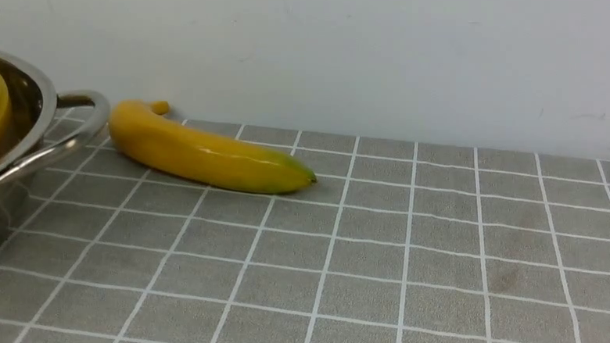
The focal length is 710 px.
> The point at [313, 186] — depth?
About 49.5 centimetres.
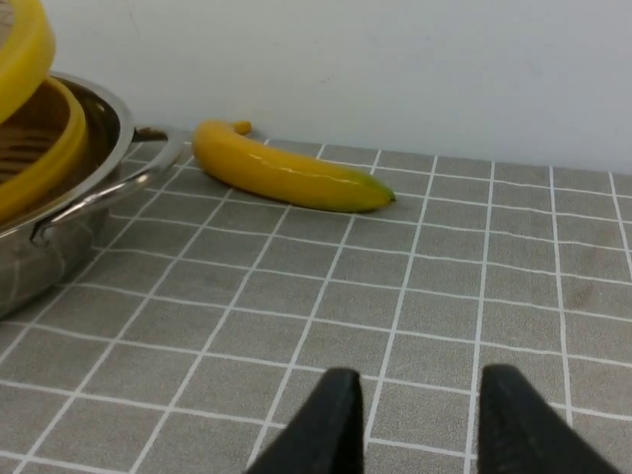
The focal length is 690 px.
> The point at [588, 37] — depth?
About 48.1 centimetres.
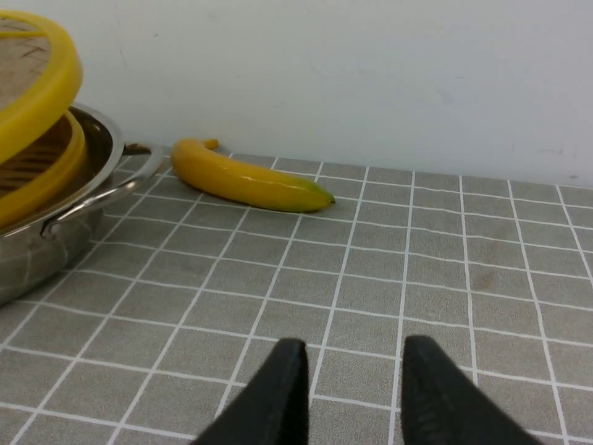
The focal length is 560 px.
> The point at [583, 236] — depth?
About 44.6 centimetres.
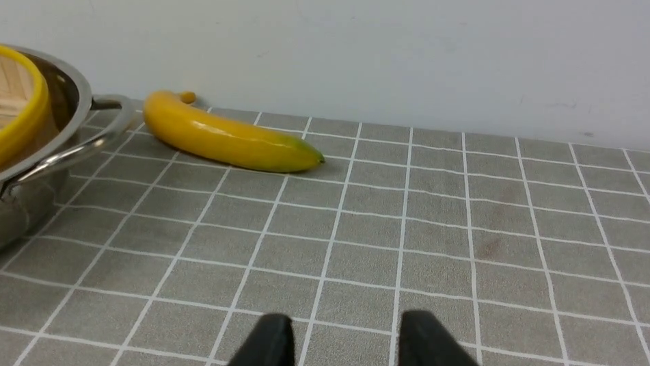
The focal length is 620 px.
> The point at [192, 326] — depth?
About 34.1 centimetres.
